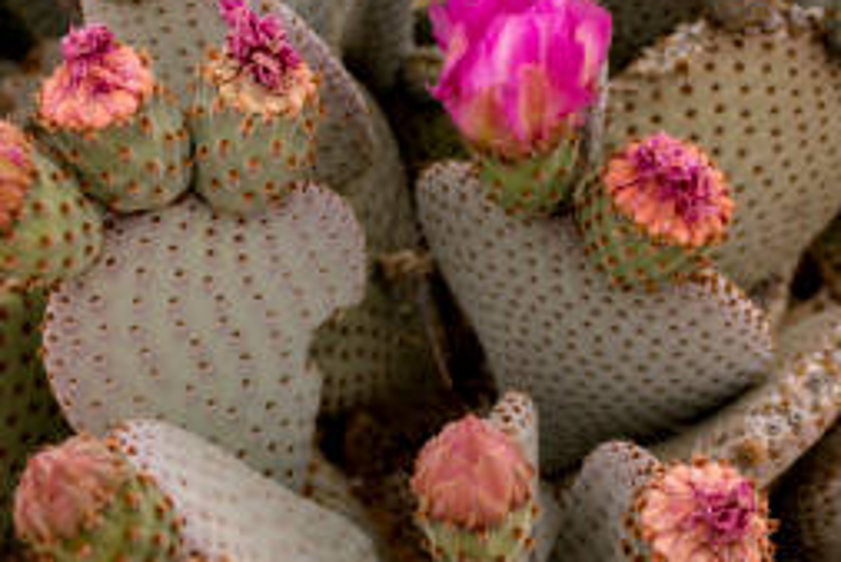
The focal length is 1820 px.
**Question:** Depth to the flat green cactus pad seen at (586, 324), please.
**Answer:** 22.0 in

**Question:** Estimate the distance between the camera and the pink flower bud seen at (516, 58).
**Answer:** 19.3 in

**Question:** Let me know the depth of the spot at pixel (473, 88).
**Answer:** 19.6 in

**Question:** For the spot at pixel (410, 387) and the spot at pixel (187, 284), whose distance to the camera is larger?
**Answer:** the spot at pixel (410, 387)

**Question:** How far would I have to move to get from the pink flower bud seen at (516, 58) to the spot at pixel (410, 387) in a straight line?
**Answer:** 8.2 in

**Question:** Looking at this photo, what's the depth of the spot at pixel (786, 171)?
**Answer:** 23.9 in

